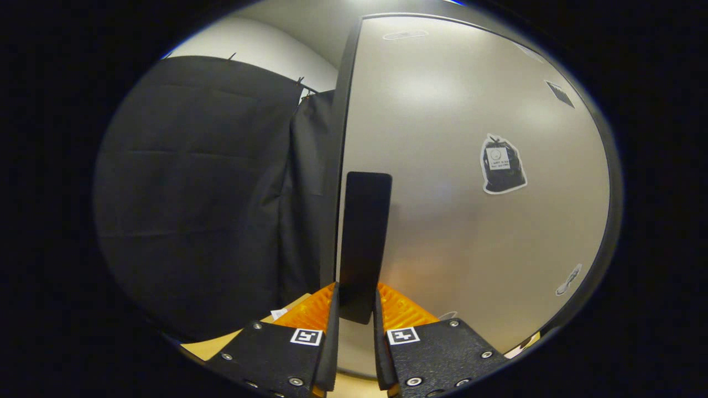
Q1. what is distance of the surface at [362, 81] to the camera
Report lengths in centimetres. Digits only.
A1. 16.6

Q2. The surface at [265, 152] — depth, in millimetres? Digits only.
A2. 813

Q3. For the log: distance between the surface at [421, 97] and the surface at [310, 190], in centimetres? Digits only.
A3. 73.6

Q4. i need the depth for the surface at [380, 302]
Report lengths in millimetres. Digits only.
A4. 100

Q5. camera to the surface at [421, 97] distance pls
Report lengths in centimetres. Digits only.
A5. 14.4

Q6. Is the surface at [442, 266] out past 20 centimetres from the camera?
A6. No.

